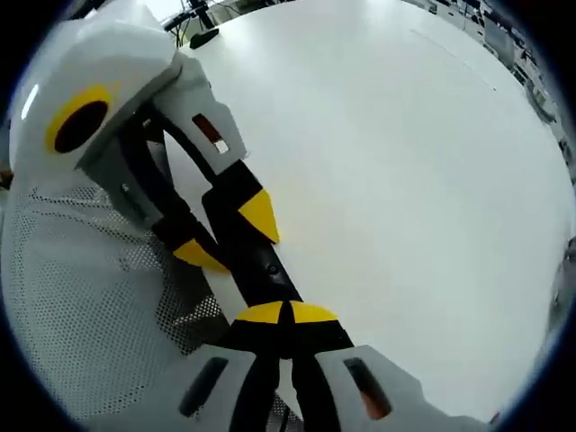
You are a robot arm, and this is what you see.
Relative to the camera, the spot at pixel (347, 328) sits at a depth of 119 millimeters.
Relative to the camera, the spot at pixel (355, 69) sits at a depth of 179 millimeters.
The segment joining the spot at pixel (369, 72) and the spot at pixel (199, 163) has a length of 235 millimeters.
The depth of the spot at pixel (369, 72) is 174 millimeters.
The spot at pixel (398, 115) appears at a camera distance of 151 millimeters.
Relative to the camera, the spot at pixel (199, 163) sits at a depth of 88 millimeters.
